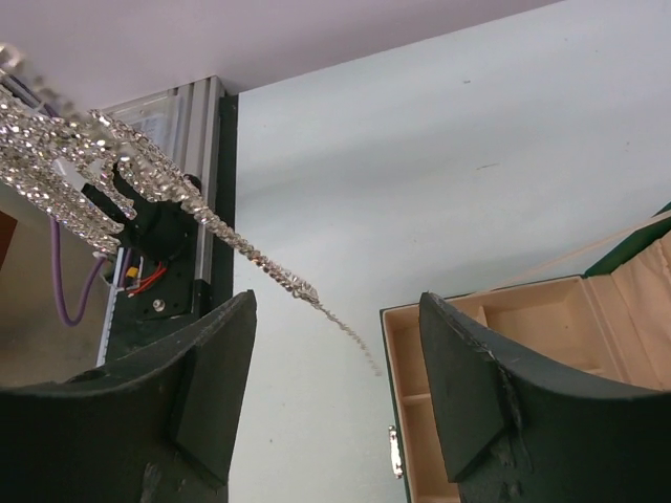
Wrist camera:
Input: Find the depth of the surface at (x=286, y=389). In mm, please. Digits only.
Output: 410
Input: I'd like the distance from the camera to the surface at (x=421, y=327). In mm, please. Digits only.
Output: 146
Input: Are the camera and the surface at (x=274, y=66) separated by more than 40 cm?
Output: Yep.
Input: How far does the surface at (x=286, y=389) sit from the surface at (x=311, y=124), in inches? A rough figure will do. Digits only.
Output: 14
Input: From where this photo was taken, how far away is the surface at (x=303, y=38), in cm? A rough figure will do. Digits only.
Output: 63
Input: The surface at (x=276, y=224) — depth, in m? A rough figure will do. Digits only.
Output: 0.51
